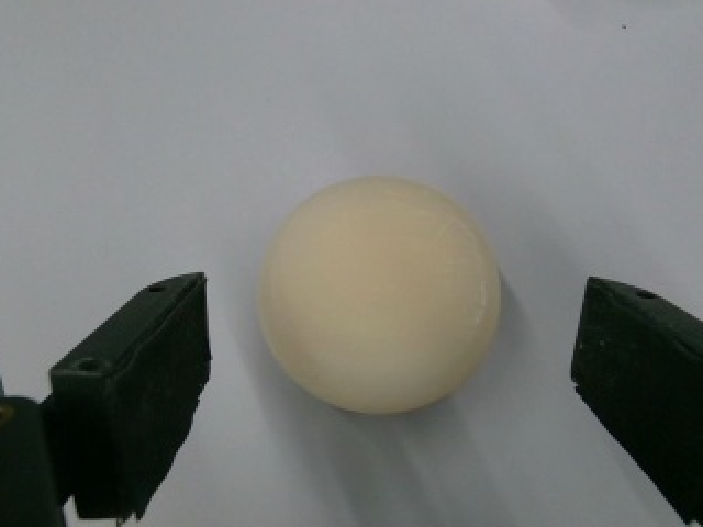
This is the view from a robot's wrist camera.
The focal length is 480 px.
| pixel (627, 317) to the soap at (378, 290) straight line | 6 cm |
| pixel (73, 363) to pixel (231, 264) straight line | 10 cm |
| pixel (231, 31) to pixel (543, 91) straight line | 13 cm |
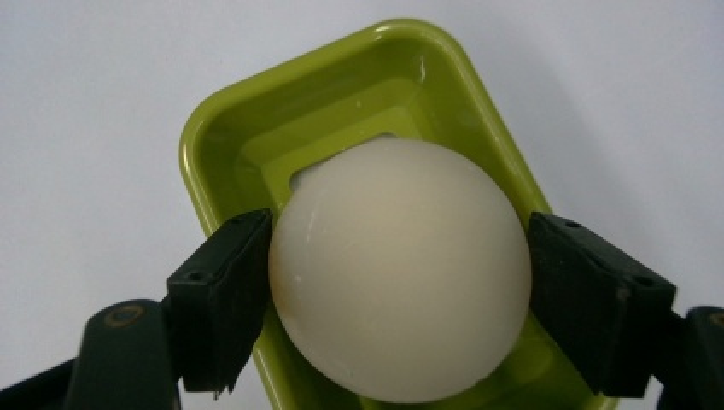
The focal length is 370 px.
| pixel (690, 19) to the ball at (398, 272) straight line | 17 cm |
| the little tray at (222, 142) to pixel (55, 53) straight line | 10 cm |
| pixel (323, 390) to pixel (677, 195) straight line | 15 cm |
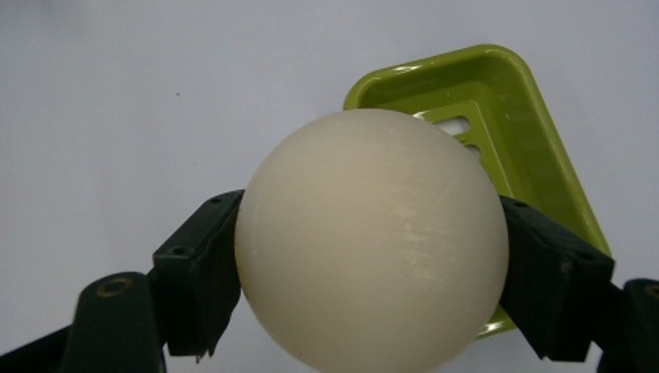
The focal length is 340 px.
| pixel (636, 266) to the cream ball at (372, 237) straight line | 19 cm |
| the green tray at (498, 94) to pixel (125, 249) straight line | 22 cm |
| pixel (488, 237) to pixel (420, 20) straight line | 18 cm |
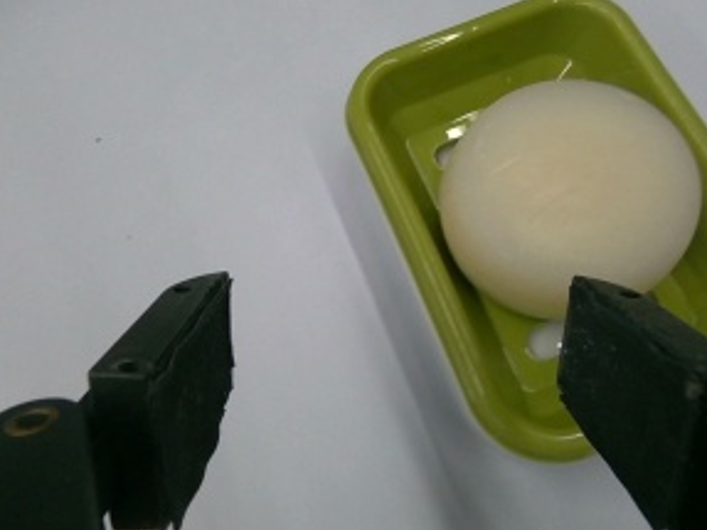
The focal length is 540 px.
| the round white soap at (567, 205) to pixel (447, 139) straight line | 6 cm |
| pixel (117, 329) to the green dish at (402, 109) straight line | 13 cm |
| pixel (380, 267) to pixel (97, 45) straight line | 16 cm |
